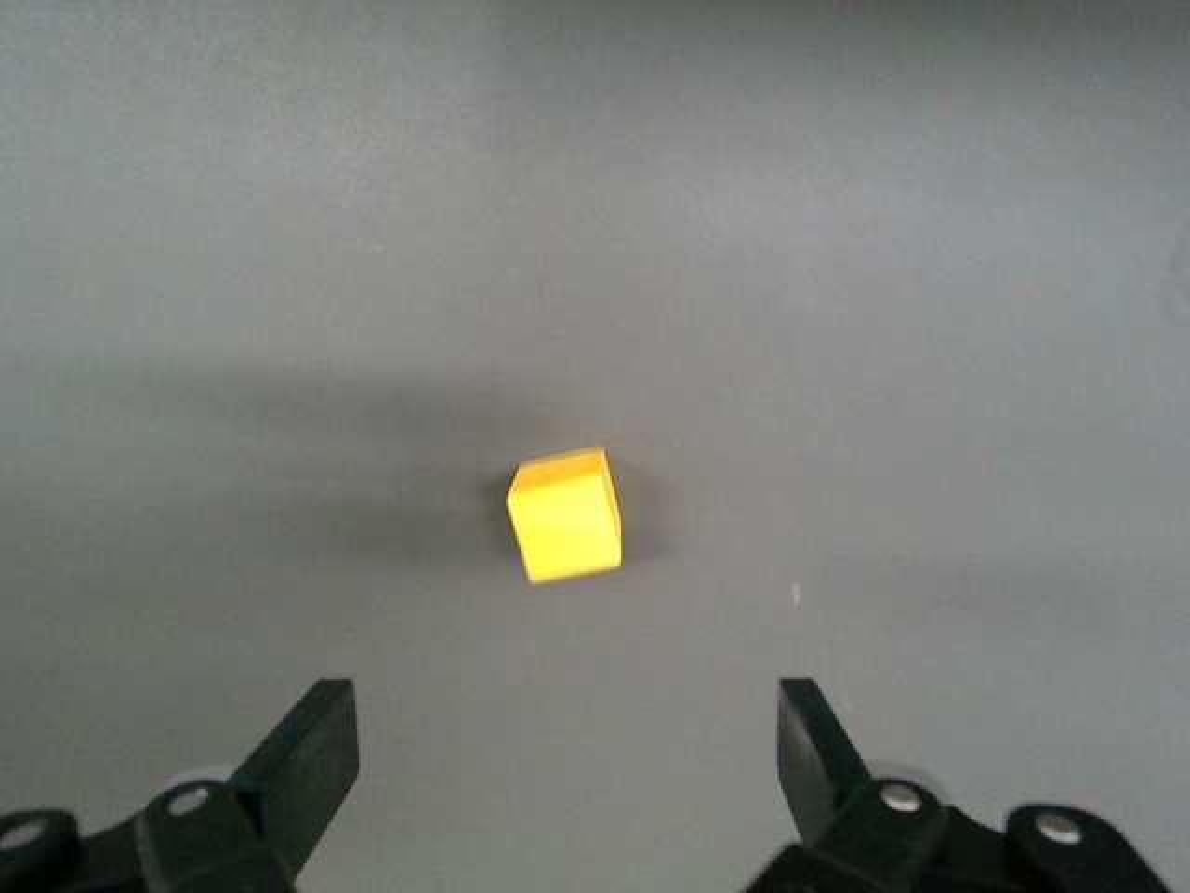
Question: how wide the yellow block is? Reply in plain English.
Answer: The yellow block: about 0.052 meters.

Question: Where along the depth axis is the yellow block, counting from the camera? Reply in plain English.
Answer: I'd estimate 0.362 meters.

